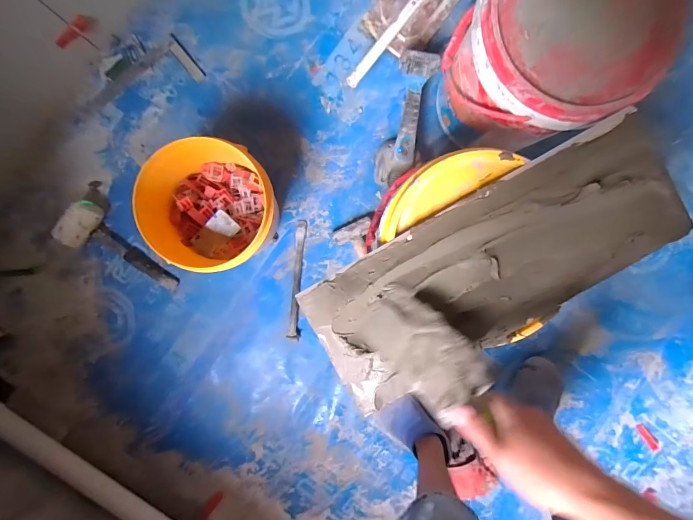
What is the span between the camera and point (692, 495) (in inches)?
35.81

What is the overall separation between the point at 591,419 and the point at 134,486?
46.41 inches

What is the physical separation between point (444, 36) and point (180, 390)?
107.9 centimetres

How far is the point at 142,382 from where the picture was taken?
34.69 inches

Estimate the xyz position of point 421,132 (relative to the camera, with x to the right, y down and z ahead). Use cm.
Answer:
(18.7, -31.7, 87.1)

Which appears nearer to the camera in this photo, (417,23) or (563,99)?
(563,99)

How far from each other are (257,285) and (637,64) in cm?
84.6

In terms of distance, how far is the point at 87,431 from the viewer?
87.8 cm

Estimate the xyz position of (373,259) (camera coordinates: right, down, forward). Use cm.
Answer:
(4.1, -0.1, 53.3)

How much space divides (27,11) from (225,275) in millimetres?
656

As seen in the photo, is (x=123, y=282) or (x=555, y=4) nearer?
(x=555, y=4)

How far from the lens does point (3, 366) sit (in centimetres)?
86.3

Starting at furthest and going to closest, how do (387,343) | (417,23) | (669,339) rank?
1. (669,339)
2. (417,23)
3. (387,343)

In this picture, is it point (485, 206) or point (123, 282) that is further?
point (123, 282)

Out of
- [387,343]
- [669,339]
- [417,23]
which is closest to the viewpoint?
[387,343]

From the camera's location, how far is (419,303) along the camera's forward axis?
19.89 inches

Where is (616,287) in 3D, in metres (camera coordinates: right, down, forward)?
(0.682, 0.068, 0.885)

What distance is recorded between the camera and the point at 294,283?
86.9 centimetres

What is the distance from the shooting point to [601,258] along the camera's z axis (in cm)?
51.9

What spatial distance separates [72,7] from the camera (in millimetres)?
764

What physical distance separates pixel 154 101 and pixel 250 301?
1.810ft

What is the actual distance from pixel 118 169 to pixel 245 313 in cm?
47.4

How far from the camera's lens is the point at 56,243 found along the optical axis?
0.824 meters
